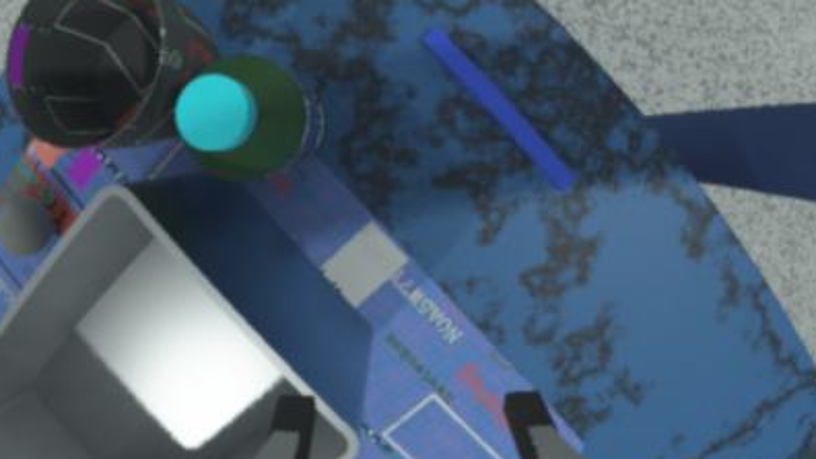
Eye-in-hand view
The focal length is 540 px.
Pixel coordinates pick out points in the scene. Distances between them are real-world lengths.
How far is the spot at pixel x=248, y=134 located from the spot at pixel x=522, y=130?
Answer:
17.2 centimetres
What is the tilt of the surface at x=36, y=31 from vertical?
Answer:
1°
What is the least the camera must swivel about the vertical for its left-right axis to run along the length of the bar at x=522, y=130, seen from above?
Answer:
47°
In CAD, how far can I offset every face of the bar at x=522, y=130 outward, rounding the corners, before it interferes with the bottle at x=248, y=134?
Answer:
7.1 centimetres
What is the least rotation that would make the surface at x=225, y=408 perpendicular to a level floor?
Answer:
90°
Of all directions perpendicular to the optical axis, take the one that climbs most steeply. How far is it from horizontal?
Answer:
9°
